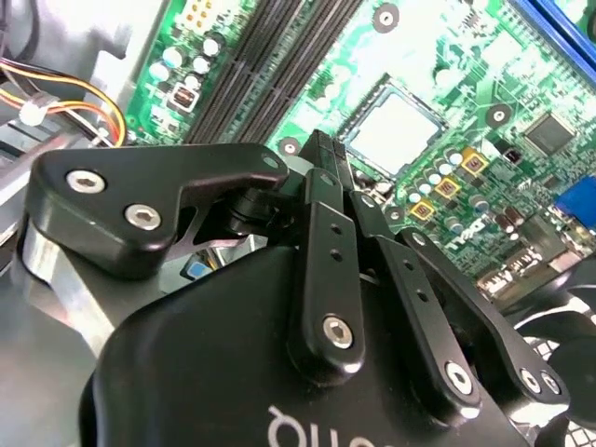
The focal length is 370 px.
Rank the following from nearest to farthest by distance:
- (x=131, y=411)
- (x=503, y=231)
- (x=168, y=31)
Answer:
(x=131, y=411) → (x=168, y=31) → (x=503, y=231)

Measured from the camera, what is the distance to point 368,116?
18.1 cm

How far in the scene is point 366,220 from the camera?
0.12 m

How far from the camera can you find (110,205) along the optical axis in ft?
0.24

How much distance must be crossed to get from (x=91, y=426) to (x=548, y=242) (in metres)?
0.23

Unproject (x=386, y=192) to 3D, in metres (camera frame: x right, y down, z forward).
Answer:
(0.051, -0.017, 0.210)

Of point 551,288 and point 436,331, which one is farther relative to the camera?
point 551,288

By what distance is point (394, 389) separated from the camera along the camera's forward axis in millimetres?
72

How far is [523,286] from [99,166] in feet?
0.74

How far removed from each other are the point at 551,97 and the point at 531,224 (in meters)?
0.07

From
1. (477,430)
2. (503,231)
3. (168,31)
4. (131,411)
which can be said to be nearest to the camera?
(131,411)

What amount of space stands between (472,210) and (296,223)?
150 mm

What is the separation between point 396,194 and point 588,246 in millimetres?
108

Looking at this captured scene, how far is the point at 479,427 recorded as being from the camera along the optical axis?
7.4 centimetres

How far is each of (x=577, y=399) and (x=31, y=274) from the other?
0.20 m

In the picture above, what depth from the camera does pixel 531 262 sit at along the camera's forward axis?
8.96 inches

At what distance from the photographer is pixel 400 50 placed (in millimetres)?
167

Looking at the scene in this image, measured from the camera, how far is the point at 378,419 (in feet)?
0.21

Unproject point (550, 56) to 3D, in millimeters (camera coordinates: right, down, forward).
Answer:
(116, -75, 166)

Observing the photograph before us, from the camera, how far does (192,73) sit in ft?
0.54

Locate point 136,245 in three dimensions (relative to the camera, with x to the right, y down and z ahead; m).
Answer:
(-0.030, 0.004, 0.069)

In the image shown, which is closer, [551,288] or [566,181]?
[551,288]

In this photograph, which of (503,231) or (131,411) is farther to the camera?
(503,231)
